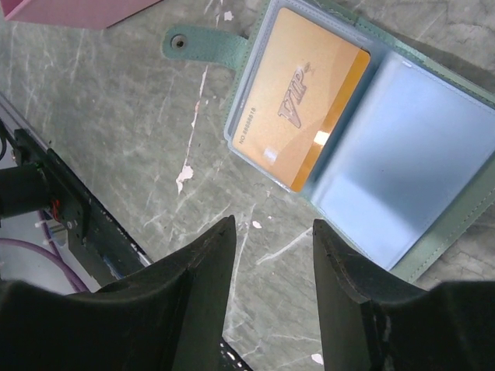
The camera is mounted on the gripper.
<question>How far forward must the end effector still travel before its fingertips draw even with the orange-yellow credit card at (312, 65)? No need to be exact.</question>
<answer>7 cm</answer>
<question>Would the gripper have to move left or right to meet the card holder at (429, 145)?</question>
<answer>right</answer>
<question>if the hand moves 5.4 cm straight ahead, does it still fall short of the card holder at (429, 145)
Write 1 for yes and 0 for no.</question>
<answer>0</answer>
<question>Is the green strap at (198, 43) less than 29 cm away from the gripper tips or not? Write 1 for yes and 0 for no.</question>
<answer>1</answer>
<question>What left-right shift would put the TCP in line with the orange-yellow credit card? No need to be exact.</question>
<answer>right by 2 cm</answer>
